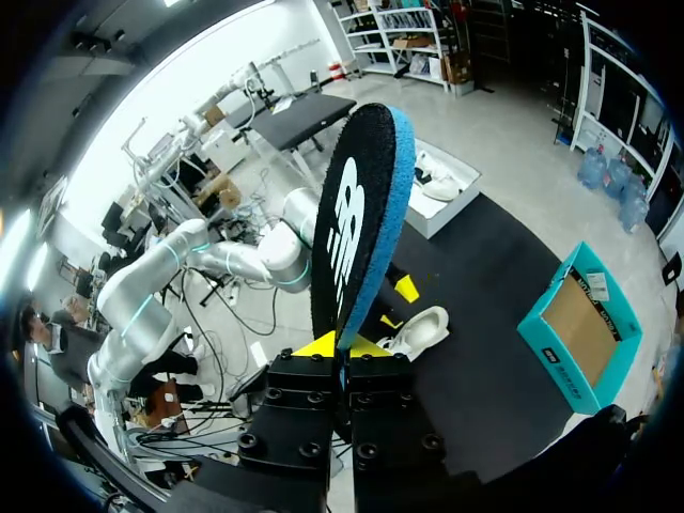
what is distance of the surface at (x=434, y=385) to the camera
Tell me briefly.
The surface at (x=434, y=385) lies at roughly 483 mm from the camera.

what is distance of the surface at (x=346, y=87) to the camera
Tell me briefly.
The surface at (x=346, y=87) lies at roughly 3677 mm from the camera.

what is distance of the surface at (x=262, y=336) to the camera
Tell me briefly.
The surface at (x=262, y=336) lies at roughly 1569 mm from the camera.

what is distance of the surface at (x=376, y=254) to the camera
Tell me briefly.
The surface at (x=376, y=254) lies at roughly 71 mm from the camera.

